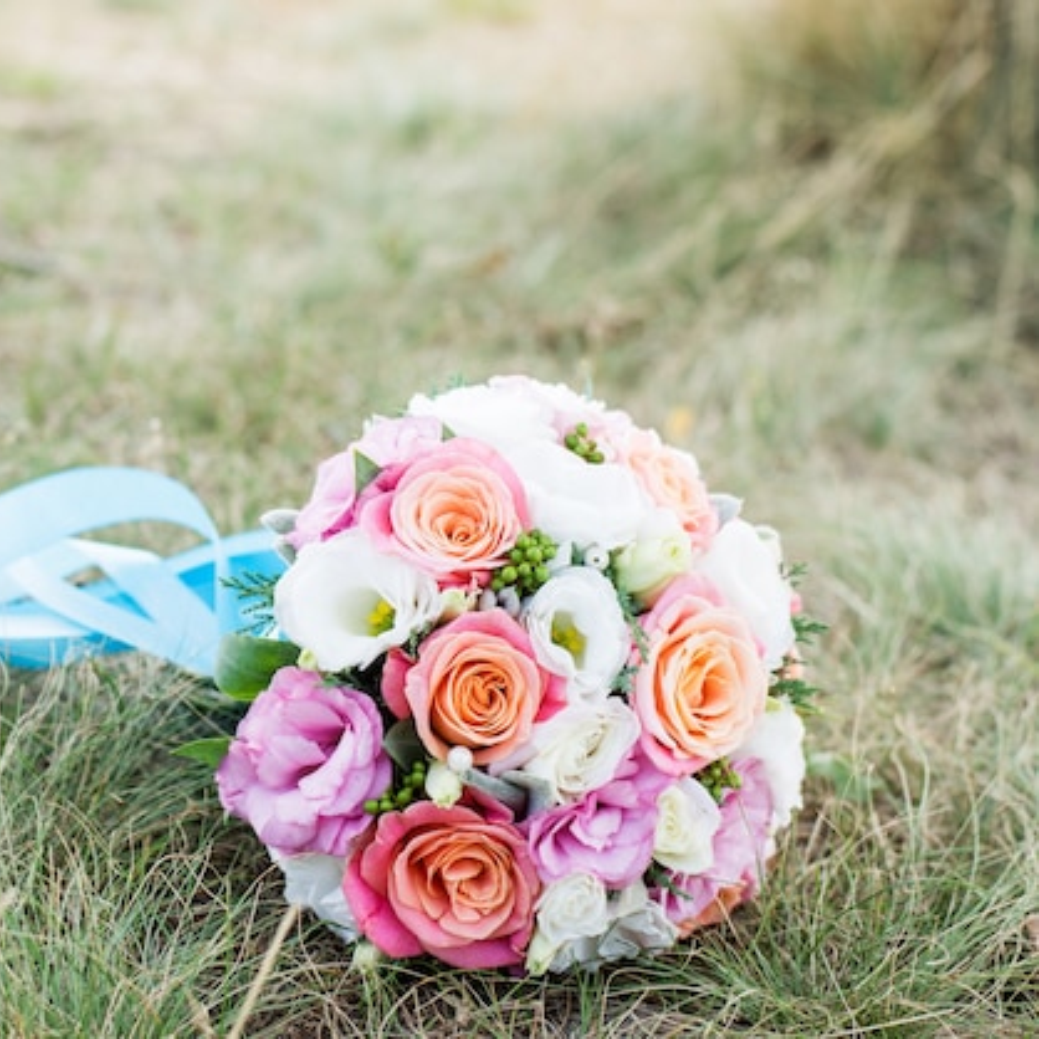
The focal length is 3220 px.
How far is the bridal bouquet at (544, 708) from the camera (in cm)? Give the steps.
Edges: (510, 377), (510, 968)
Physical size ≈ 20.8 cm
Size in the image = 968 - 377 = 591 px
Distance from the camera = focal length · physical size / size in the image = 3220 · 20.8 / 591 = 113.3 cm
